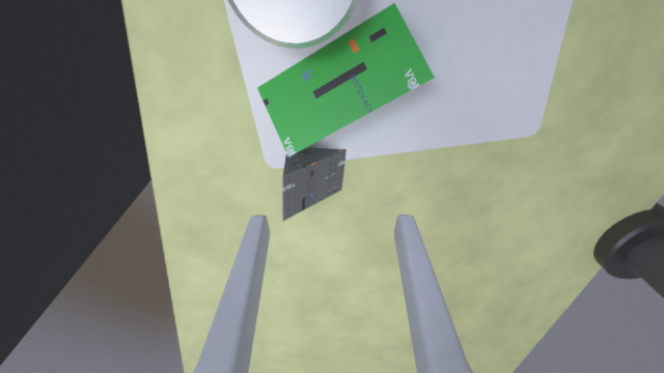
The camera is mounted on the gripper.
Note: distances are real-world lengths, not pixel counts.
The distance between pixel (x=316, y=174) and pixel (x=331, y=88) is 7.1 centimeters.
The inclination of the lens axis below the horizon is 57 degrees.
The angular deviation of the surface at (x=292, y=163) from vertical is 0 degrees.
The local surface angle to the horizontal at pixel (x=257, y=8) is 0 degrees.
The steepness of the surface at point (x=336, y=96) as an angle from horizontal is 38 degrees.
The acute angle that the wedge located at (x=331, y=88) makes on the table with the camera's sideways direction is 29 degrees.
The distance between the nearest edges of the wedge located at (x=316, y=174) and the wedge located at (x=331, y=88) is 0.9 centimeters.
